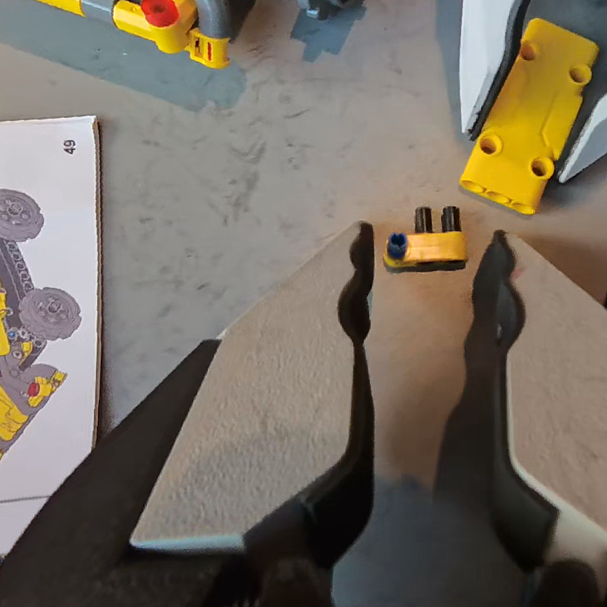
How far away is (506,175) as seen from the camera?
142 millimetres

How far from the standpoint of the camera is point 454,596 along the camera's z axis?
0.14 metres

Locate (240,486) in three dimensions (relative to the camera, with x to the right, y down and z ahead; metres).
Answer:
(-0.007, 0.024, 0.075)

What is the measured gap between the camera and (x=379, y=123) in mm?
158

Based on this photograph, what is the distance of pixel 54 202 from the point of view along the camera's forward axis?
0.17 meters

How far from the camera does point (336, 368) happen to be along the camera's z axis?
0.09 m

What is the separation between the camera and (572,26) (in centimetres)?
15.2

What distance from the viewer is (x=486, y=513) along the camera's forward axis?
0.14 meters

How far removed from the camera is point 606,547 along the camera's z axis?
0.06m

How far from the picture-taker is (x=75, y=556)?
0.233 ft
